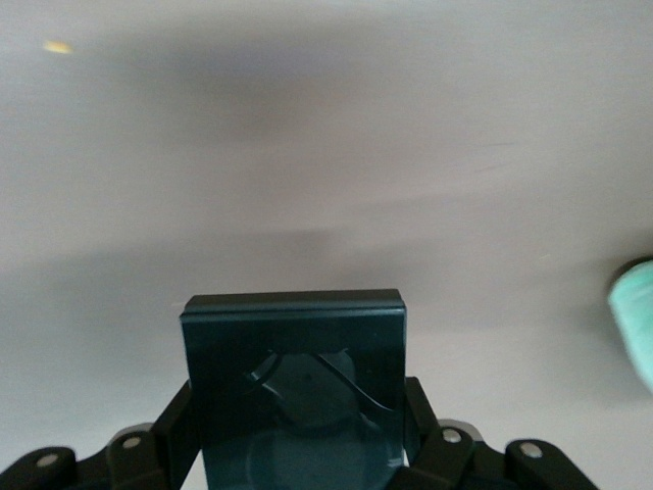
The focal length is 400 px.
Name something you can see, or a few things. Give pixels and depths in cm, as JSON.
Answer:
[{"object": "black phone", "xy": [294, 368], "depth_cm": 13.3}]

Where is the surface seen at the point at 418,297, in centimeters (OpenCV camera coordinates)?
(5.0, 2.9, 22.1)

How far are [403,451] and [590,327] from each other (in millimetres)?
158

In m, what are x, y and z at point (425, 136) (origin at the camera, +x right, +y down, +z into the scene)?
(0.043, -0.049, 0.177)

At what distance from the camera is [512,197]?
7.52 inches

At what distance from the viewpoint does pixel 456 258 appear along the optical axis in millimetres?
209

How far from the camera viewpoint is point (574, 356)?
24.3 centimetres

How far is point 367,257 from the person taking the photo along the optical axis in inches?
8.23

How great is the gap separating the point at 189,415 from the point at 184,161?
0.11m

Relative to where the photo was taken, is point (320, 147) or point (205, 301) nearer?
point (205, 301)

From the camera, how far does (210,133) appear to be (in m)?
0.18

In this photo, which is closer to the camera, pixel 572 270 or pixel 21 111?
pixel 21 111

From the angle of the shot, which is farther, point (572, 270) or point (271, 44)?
point (572, 270)

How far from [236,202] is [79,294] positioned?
112 mm

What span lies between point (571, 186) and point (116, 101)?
0.696 ft

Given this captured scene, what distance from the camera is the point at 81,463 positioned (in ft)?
0.35

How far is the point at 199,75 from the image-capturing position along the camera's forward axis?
0.17 metres

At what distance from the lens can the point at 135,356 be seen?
24.7cm
